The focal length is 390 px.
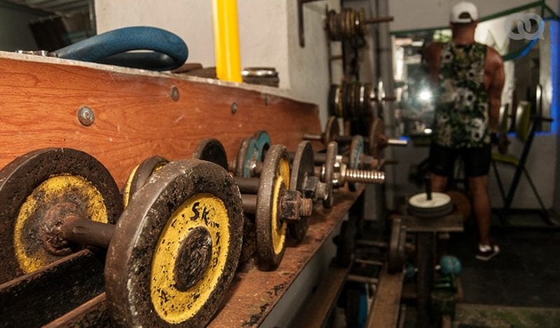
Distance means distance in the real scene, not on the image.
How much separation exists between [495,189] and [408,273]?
2322mm

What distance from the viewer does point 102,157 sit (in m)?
0.79

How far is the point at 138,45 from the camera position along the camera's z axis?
2.73ft

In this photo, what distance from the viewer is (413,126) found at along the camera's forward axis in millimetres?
4305

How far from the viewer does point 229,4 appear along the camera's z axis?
1252 millimetres

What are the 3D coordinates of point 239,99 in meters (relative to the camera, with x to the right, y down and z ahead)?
(-0.13, -0.21, 1.28)

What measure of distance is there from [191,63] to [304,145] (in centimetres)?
74

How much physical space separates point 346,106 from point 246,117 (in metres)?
1.34

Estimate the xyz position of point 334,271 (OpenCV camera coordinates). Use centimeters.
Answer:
(28, 55, 197)

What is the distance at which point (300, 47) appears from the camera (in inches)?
75.8

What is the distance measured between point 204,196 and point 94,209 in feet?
0.75

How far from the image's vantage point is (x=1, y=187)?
1.69 ft

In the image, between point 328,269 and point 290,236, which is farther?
point 328,269

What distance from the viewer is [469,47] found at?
2.70m

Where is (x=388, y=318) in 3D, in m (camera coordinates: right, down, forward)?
(0.45, 0.63, 1.59)

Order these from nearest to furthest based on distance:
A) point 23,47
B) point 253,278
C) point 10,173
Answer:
point 10,173, point 253,278, point 23,47

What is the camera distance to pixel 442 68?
278cm

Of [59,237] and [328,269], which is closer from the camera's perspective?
[59,237]

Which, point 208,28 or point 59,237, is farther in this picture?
point 208,28

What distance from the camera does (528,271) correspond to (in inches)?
112

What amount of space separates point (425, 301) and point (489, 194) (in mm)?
2477

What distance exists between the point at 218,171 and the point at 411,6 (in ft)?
13.8

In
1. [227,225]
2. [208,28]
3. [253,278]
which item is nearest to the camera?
[227,225]
